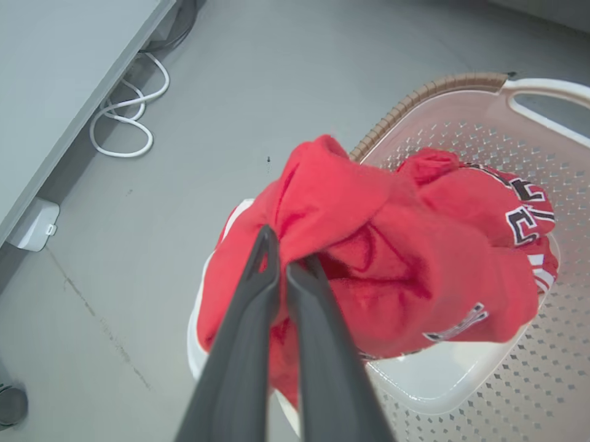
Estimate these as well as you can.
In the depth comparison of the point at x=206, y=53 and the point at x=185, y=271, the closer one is the point at x=185, y=271.
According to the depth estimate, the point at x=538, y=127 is 23.5 cm from the camera.
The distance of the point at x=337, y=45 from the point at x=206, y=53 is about 24.0 cm.
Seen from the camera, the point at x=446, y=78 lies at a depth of 23.7 cm.
